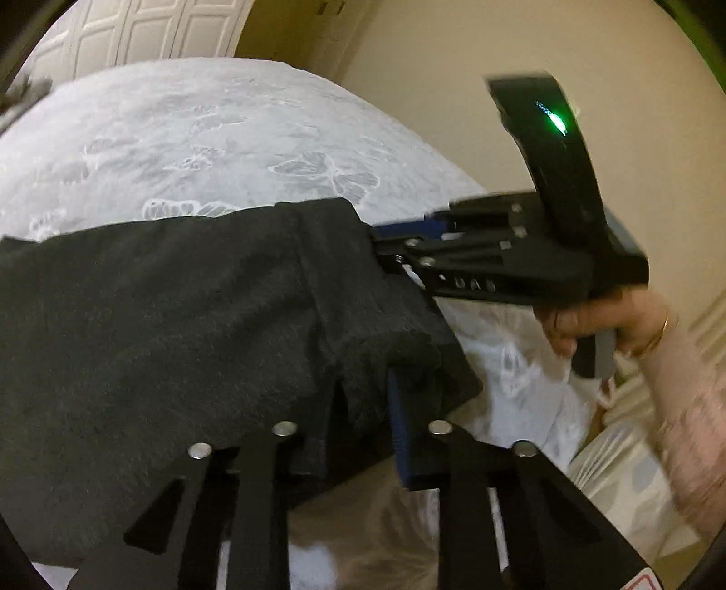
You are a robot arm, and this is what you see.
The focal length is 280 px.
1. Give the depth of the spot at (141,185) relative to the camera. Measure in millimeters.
185 millimeters.
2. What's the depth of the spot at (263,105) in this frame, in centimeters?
41.3 centimeters.
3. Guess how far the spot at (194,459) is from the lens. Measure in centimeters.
6.4 centimeters.
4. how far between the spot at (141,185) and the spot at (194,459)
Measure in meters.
0.258 meters.
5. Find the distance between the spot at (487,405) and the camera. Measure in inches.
7.3 inches.
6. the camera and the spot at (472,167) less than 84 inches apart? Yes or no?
Yes.
